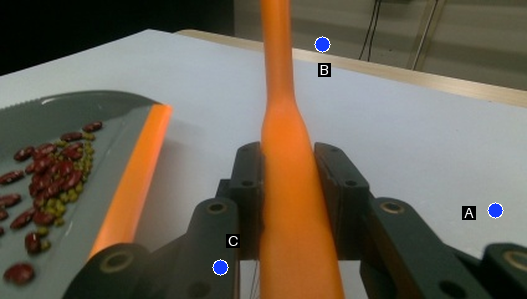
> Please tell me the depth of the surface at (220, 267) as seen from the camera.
Roughly 5 centimetres.
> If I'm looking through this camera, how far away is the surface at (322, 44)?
Roughly 143 centimetres.
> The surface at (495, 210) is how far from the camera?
Roughly 19 centimetres.
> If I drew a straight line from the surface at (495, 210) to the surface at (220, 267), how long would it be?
Roughly 22 centimetres.
